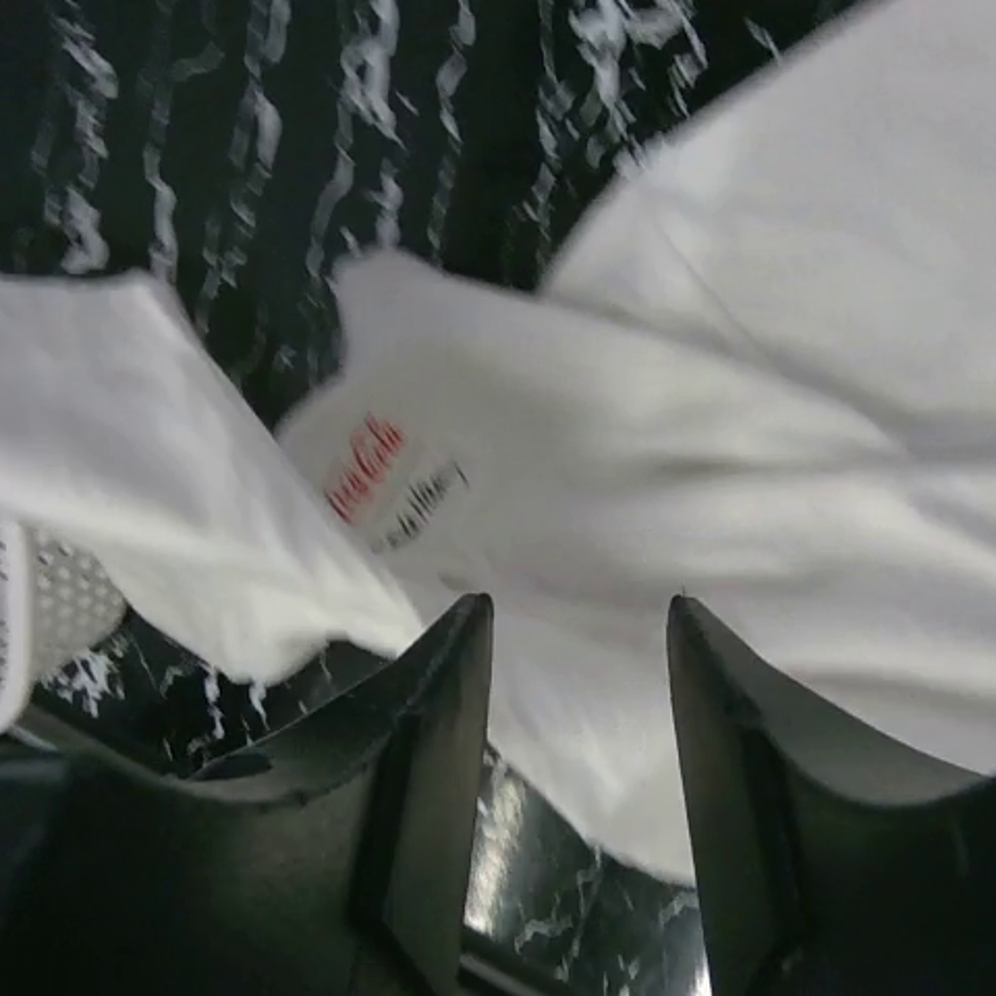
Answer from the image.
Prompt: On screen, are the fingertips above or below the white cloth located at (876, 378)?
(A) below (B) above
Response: A

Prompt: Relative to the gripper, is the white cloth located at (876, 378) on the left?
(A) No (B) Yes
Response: A

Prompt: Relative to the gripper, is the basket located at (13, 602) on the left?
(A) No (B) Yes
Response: B

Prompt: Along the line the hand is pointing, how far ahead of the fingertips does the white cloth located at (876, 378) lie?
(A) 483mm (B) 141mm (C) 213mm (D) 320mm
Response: B

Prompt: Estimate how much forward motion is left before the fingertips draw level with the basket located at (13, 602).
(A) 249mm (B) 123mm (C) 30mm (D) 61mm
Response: B

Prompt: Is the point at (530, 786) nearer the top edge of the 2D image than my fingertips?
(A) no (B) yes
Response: A

